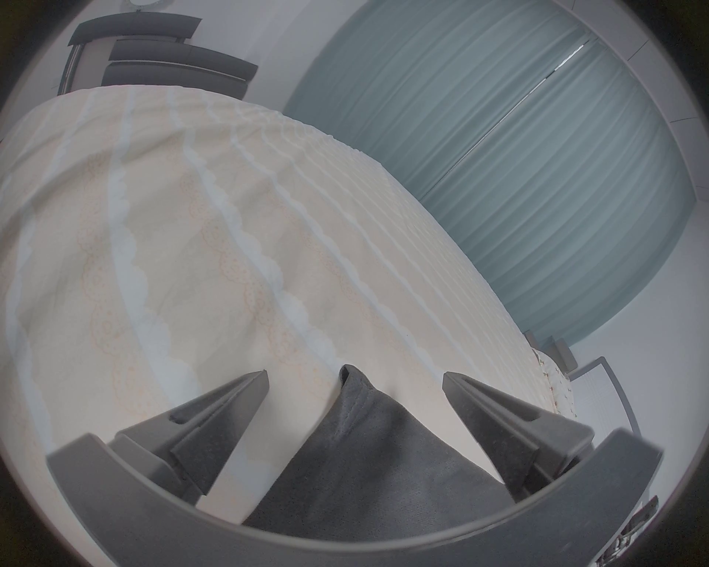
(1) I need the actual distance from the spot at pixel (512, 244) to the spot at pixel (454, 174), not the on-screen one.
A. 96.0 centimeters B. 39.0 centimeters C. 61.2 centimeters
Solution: C
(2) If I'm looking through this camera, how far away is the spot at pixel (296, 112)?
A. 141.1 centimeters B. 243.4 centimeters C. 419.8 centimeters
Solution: A
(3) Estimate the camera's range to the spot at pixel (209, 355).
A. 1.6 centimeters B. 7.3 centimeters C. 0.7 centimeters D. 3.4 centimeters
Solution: B
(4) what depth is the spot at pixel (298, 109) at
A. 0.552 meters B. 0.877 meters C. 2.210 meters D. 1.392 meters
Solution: D
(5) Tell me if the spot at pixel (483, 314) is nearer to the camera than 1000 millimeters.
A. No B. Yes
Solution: B
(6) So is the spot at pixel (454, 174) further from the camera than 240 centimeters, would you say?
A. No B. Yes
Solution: A
